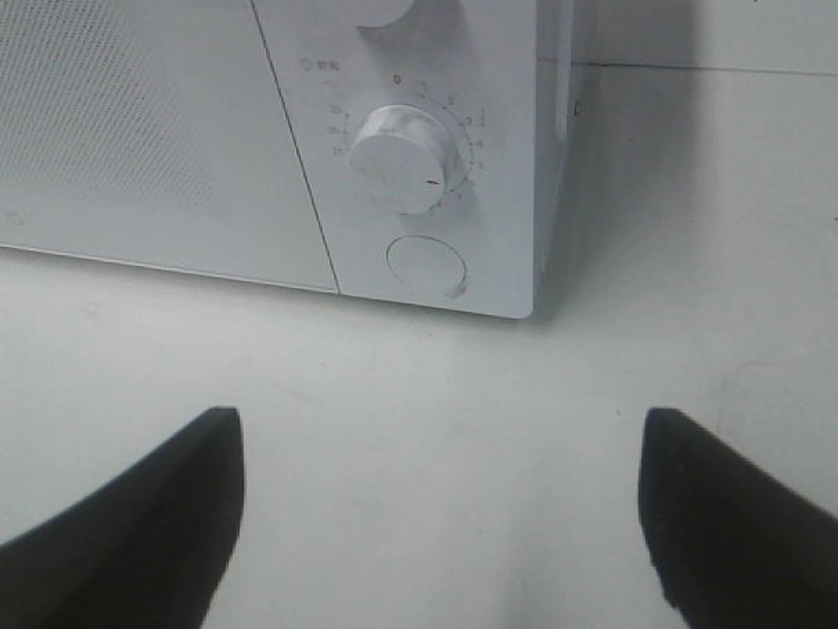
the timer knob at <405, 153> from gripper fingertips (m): 0.139
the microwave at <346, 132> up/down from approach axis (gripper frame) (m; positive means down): -0.030
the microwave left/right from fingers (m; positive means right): -0.033
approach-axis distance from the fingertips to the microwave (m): 0.160
